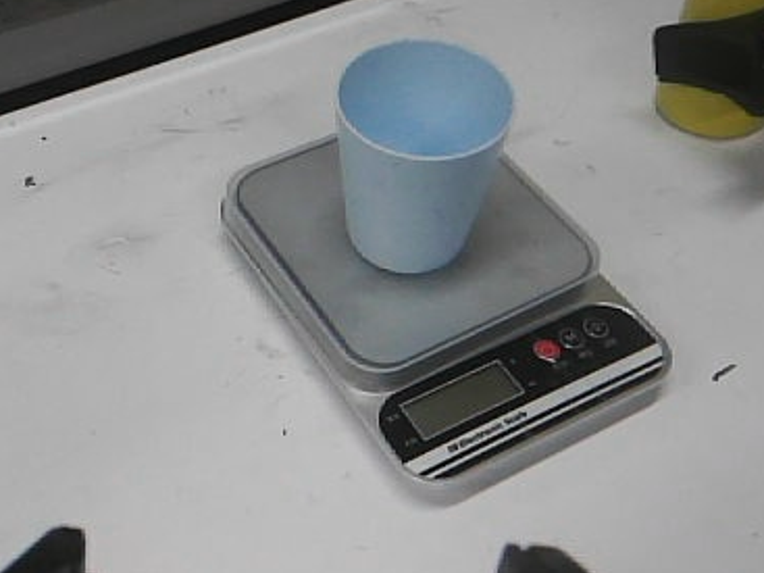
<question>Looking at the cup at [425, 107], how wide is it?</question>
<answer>Maybe 6.6 cm.</answer>
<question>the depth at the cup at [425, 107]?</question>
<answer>46.3 cm from the camera.</answer>
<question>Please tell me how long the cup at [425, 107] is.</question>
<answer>Estimated 10.1 cm.</answer>
